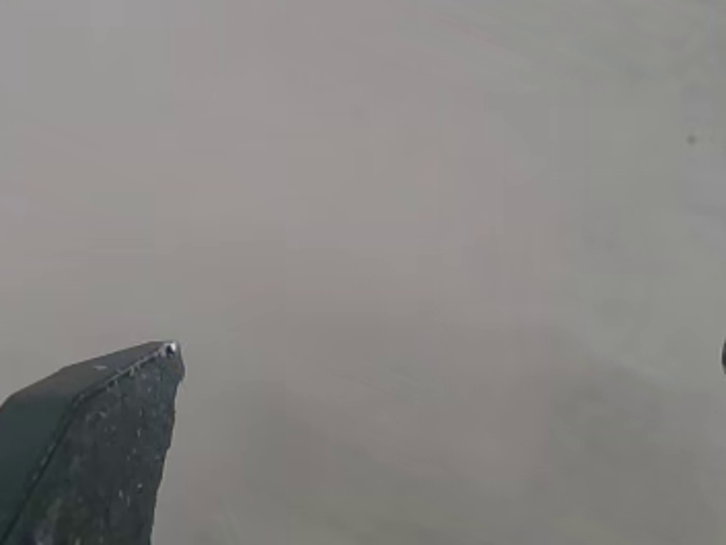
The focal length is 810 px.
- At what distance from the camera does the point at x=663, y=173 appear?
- 21 cm
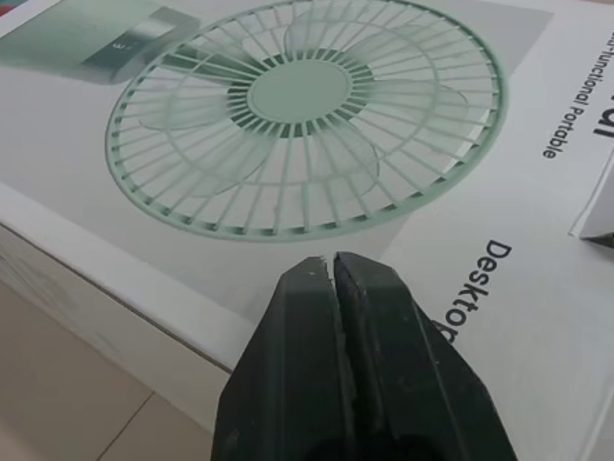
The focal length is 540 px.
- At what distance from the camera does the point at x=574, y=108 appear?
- 13 cm
